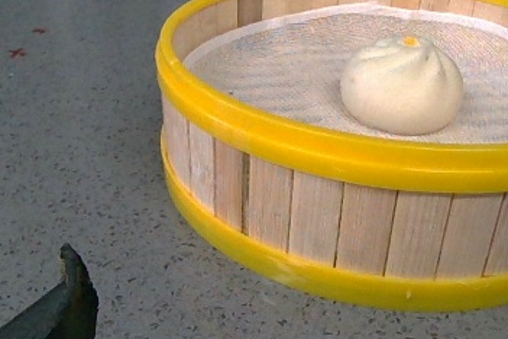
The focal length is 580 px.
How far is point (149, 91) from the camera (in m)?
0.362
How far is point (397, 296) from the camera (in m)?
0.206
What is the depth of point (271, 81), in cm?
30.8
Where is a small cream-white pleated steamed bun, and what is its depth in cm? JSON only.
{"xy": [401, 83], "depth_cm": 25.2}
